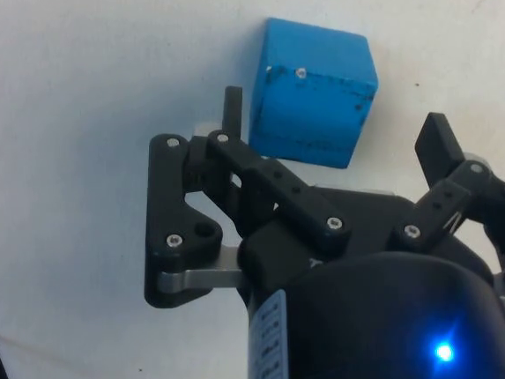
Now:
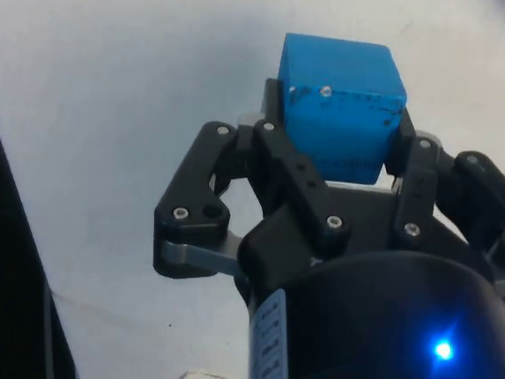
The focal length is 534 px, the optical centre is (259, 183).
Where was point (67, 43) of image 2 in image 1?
[2, 9]
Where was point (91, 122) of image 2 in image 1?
[38, 120]
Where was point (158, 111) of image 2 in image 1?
[132, 108]
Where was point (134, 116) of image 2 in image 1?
[98, 115]
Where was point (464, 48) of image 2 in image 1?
out of view
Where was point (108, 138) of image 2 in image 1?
[63, 143]
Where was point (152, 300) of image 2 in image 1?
[120, 341]
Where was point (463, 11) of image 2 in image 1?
out of view
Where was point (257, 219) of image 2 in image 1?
hidden
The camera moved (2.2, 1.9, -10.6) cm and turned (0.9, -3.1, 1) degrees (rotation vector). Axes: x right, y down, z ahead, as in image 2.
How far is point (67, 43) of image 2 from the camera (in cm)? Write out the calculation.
Same point in image 1: (2, 9)
Lens distortion: small
With the camera's turn undone = (2, 9) rotated by (-0.9, 3.1, -1) degrees = (35, 26)
Shift in x = 35 − 67 = -32 px
Pixels from centre = 35 − 259 = -224 px
Depth = (focal length × move right − pixels from centre × move ahead) ÷ shift = (534 × 2.2 − (-224) × (-10.6)) ÷ (-32) = (1174.8 − 2374.4) ÷ (-32) = -1199.6 ÷ (-32) = 37.5 cm
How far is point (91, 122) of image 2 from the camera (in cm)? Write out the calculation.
Same point in image 1: (38, 120)
Lens distortion: small
With the camera's turn undone = (38, 120) rotated by (-0.9, 3.1, -1) degrees = (71, 133)
Shift in x = 71 − 91 = -20 px
Pixels from centre = 71 − 259 = -188 px
Depth = (focal length × move right − pixels from centre × move ahead) ÷ shift = (534 × 2.2 − (-188) × (-10.6)) ÷ (-20) = (1174.8 − 1992.8) ÷ (-20) = -818 ÷ (-20) = 40.9 cm
